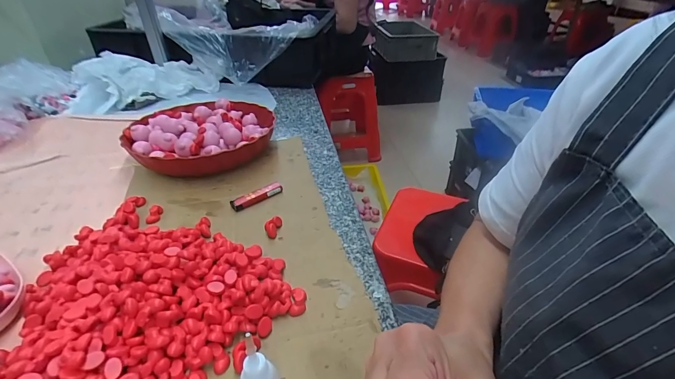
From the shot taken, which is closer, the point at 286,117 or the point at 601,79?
the point at 601,79

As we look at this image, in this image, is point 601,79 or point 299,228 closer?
point 601,79

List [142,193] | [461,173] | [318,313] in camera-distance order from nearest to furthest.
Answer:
[318,313], [142,193], [461,173]

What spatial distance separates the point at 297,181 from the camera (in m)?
0.55

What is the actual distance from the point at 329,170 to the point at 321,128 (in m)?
0.16

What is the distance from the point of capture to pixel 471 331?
0.26 m

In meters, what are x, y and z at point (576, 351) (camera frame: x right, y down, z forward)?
(0.135, 0.092, 0.197)

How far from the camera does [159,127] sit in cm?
57.2

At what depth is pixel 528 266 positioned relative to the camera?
0.812 ft

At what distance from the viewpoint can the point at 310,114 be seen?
77.0 centimetres

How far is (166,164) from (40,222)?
0.18m

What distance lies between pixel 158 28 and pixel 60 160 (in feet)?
1.36

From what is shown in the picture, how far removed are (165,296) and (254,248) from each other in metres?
0.10

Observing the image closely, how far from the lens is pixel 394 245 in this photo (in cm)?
77.8

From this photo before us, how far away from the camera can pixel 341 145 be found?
2.06 meters

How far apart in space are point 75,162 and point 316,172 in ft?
1.36

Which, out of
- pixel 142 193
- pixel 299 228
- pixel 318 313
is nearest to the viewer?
pixel 318 313

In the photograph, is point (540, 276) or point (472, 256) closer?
point (540, 276)

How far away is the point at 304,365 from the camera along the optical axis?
1.011ft

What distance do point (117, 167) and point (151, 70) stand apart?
1.105 ft

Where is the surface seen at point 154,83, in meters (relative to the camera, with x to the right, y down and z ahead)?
(-0.419, -0.243, 0.797)

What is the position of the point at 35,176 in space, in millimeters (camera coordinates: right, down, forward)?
(-482, -21, 555)

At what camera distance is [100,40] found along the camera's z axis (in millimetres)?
906
